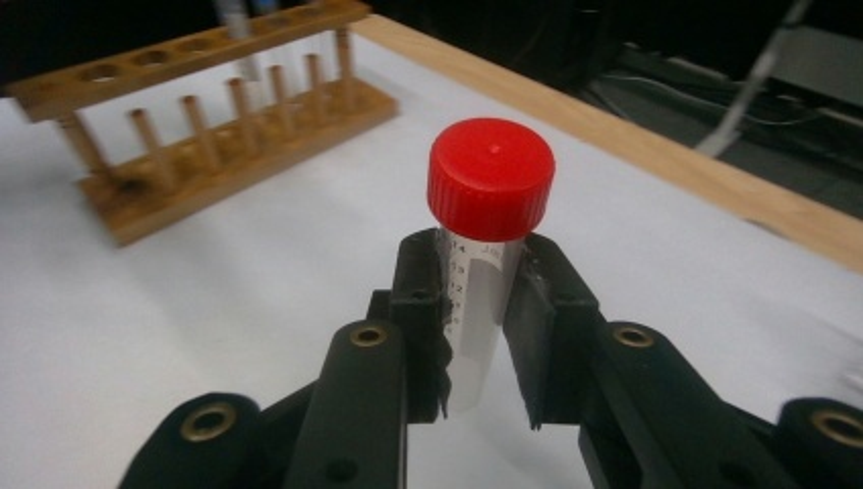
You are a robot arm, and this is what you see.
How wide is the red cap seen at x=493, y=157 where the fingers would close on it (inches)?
About 0.6 in

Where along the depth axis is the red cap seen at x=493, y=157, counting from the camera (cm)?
About 6.0 cm

